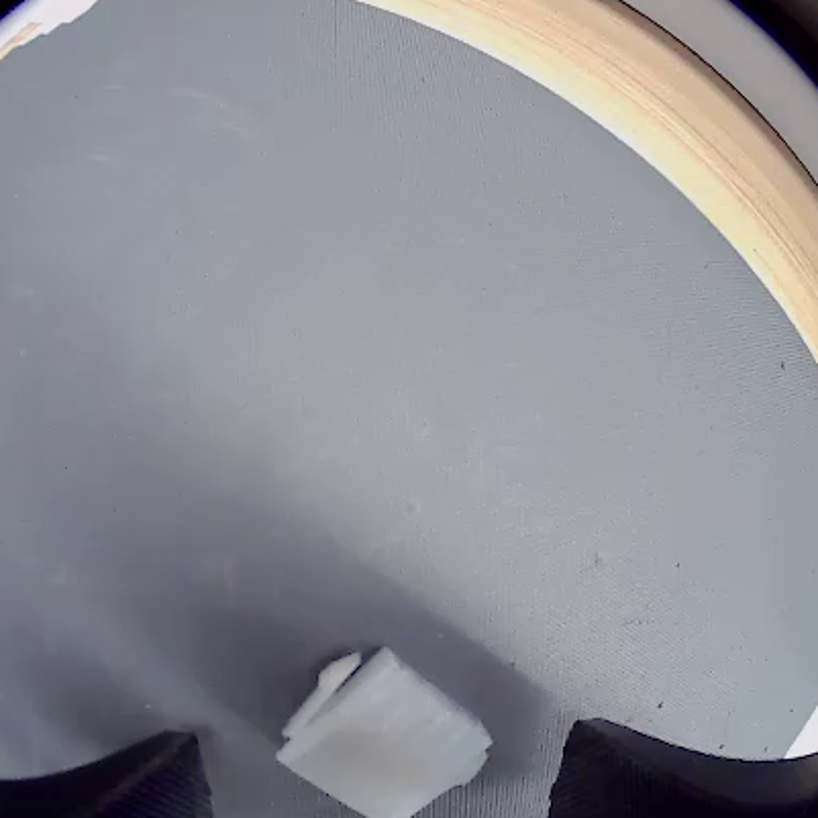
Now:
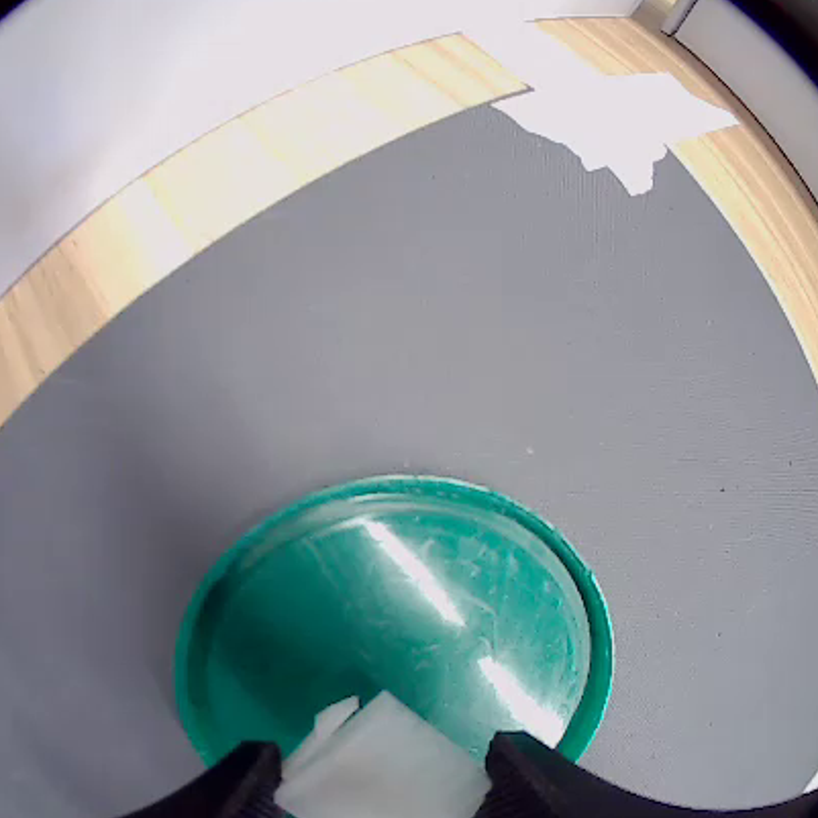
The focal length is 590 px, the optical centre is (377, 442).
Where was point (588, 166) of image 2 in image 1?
[50, 31]
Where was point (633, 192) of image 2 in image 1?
[74, 20]
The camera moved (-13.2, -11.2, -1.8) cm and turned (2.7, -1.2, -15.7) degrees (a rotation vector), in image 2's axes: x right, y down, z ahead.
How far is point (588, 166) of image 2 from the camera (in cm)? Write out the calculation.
In image 1: (50, 31)
Lens distortion: too large to triangulate
Depth ≈ 12.1 cm
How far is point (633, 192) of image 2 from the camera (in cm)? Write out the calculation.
In image 1: (74, 20)
Lens distortion: too large to triangulate
Depth ≈ 12.2 cm
